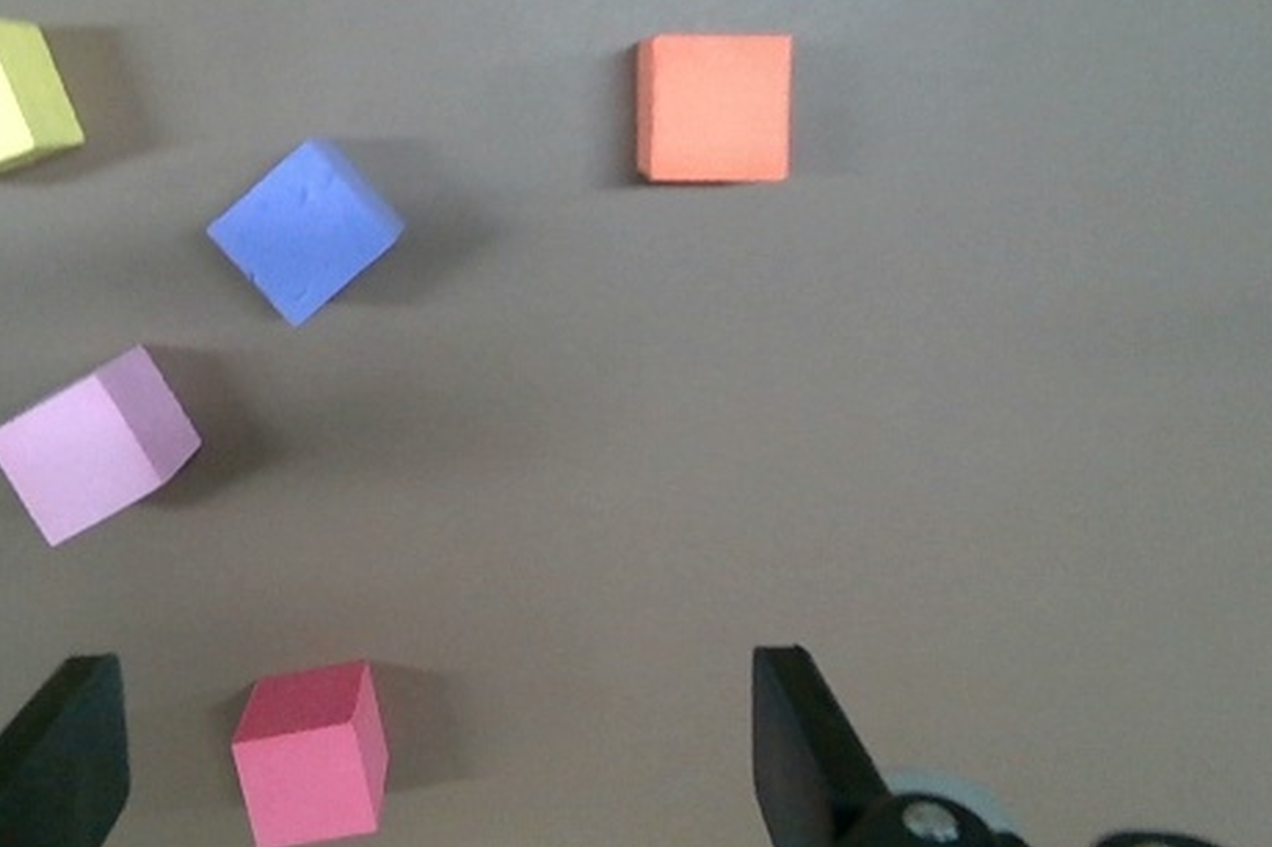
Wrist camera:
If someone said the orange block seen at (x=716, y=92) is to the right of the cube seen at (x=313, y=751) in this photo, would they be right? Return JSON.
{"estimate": "yes"}

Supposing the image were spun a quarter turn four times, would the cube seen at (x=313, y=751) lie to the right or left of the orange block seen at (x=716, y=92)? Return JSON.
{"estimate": "left"}

